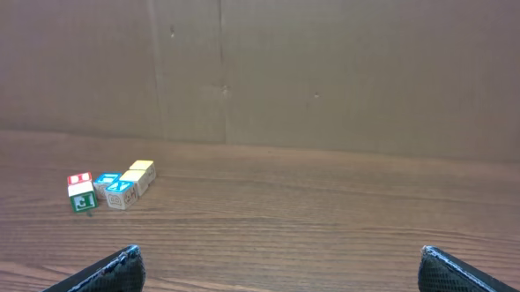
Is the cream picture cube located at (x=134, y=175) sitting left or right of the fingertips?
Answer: From what I can see, left.
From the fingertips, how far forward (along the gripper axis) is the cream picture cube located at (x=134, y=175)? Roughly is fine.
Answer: Approx. 32 cm.
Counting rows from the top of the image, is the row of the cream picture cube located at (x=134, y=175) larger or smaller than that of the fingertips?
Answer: The row number is smaller for the cream picture cube located at (x=134, y=175).
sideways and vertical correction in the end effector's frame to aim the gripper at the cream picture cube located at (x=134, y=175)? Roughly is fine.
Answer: Move 23 cm to the left and 14 cm down.
